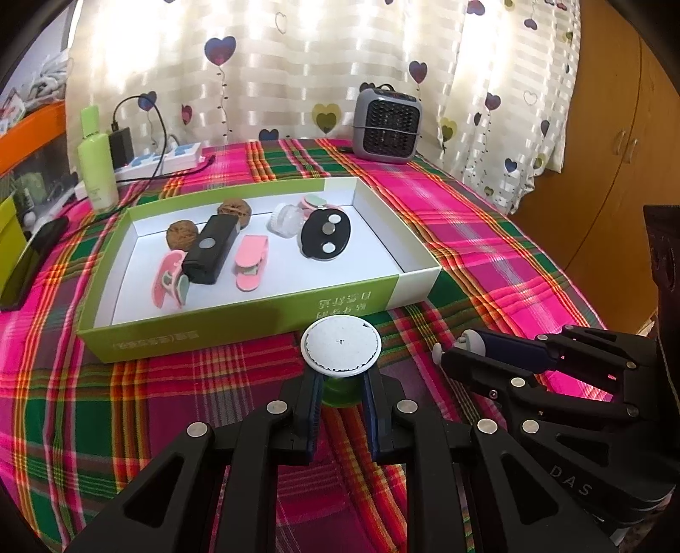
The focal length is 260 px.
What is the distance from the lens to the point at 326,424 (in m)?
0.123

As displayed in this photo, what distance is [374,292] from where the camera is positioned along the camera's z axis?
0.519 feet

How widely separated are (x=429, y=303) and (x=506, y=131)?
2.723 ft

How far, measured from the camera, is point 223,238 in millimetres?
181

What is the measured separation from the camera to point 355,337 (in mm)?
110

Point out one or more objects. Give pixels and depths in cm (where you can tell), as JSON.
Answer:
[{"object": "dark phone", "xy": [30, 265]}, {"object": "grey heater", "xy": [388, 125], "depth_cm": 36.7}, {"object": "clear jar", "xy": [287, 219]}, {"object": "black case", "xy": [209, 252], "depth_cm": 16.9}, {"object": "power strip", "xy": [164, 155], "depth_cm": 31.5}, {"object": "wooden wardrobe", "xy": [616, 170]}]

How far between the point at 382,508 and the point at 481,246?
0.890 ft

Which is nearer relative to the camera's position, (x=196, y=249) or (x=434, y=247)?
(x=196, y=249)

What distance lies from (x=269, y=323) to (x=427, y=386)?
0.100m

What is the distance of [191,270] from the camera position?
0.163 meters

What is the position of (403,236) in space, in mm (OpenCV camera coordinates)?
(51, -43, 203)

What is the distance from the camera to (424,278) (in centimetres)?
17.0

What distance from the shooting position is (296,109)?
462 mm

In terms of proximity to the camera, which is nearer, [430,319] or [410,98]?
[430,319]

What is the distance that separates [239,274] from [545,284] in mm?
315

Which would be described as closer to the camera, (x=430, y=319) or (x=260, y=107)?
(x=430, y=319)

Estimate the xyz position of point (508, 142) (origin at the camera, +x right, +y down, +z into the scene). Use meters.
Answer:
(0.560, -0.486, 0.633)

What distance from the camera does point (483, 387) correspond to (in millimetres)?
104
